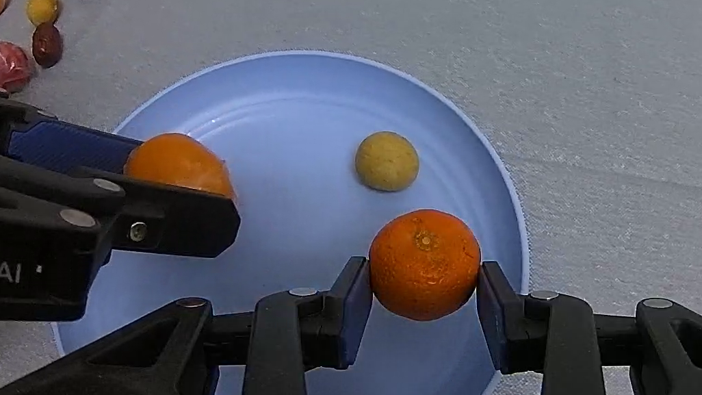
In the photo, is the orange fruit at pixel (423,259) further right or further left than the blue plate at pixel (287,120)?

right

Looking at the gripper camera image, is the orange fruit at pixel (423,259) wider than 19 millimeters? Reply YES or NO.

YES

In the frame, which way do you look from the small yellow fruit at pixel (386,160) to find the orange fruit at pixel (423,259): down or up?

down

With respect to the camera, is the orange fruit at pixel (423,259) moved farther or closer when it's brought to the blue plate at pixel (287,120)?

farther

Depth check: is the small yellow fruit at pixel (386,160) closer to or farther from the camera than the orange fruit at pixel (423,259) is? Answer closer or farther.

farther

